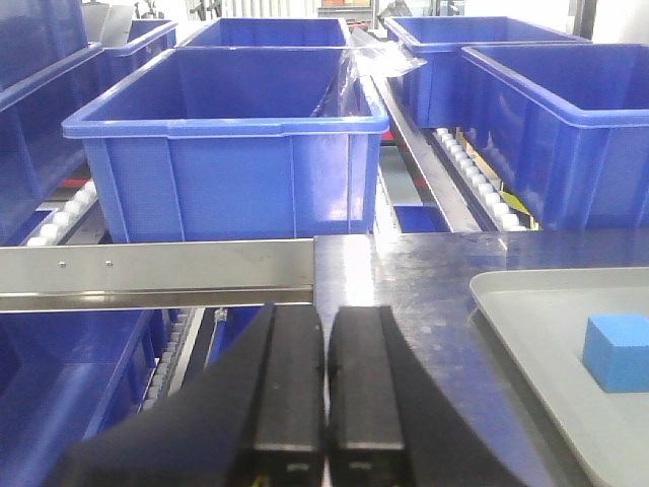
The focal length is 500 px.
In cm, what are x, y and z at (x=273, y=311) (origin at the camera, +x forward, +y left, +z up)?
(11.6, 0.9, -2.1)

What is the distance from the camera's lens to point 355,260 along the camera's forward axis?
0.514m

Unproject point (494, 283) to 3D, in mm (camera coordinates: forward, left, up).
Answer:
(435, -158, -54)

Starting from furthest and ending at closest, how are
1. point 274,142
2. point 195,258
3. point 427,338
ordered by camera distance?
point 195,258 → point 274,142 → point 427,338

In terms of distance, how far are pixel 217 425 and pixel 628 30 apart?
146.0cm

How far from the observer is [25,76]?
2.338 ft

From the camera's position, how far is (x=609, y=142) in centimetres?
55.4

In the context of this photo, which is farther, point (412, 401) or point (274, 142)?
point (274, 142)

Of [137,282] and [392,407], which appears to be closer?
[392,407]

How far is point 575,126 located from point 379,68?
30.6 centimetres

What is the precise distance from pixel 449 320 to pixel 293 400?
0.345m

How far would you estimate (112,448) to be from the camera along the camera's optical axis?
0.202ft

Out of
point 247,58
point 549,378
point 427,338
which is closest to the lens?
point 549,378

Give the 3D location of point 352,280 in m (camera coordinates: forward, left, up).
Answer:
(0.474, -0.038, -0.056)

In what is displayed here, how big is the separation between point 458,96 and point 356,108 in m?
0.389

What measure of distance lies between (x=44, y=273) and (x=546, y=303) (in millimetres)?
557

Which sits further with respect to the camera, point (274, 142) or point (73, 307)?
point (73, 307)

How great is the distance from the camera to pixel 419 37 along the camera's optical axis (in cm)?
135.2

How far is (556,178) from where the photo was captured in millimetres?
600

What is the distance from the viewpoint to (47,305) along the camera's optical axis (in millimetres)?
631

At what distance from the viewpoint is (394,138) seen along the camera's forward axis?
38.91 inches

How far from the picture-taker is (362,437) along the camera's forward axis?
74 millimetres

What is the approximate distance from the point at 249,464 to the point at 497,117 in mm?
810
